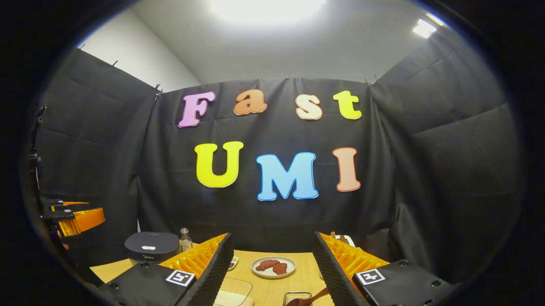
<question>How far is the small bottle located at (185, 238) to the cooker located at (152, 246), in centimeters? A rough figure will do.</question>
<answer>24 cm</answer>
<question>How far is the point at (389, 212) to the point at (243, 209), in centimeters? A rough figure will do.</question>
<answer>98 cm</answer>
<question>How far is the point at (269, 84) to the point at (357, 165), in centimeters? A rough figure will do.</question>
<answer>95 cm</answer>
<question>How far is the point at (285, 166) to the point at (160, 246), in centimeters? A rough figure will do.</question>
<answer>82 cm</answer>
